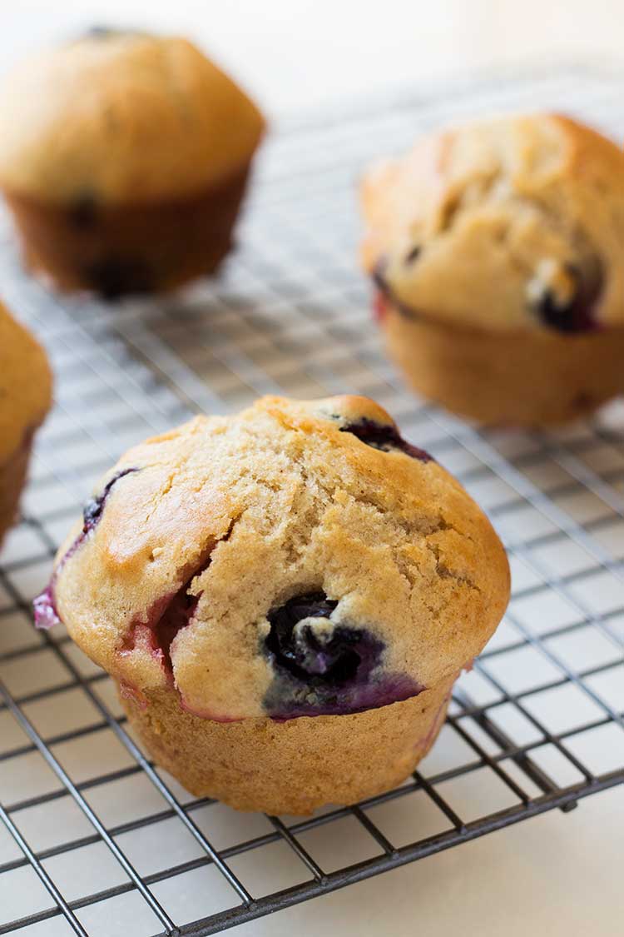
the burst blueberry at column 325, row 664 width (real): 0.9 inches
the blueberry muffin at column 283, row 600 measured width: 3.0 inches
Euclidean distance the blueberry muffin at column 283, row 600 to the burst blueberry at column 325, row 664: 0.5 inches
